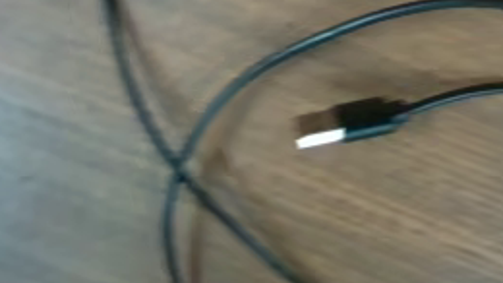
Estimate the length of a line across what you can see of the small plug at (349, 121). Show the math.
True size ≈ 3.6 cm
Edge pixels: (298, 132), (402, 111)
Apparent size = √((402 − 298)² + (132 − 111)²) = 106 px
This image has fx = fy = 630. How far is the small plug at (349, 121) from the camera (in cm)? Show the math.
Depth = focal length × true size / apparent size = 630 × 3.6 / 106 = 21.4 cm
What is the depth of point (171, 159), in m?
0.23
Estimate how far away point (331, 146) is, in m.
0.21
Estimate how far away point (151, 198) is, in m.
0.23
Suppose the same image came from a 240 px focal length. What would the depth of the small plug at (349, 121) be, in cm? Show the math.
Depth = focal length × true size / apparent size = 240 × 3.6 / 106 = 8.2 cm
